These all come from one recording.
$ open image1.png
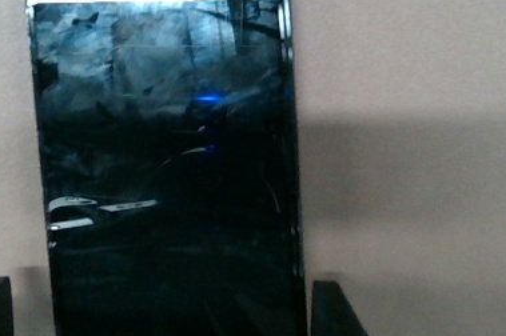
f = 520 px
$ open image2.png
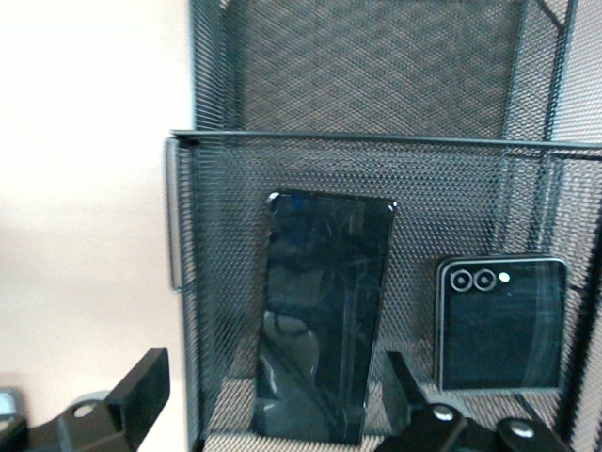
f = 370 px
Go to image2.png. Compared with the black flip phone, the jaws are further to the left in the image.
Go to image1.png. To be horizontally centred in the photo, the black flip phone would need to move right.
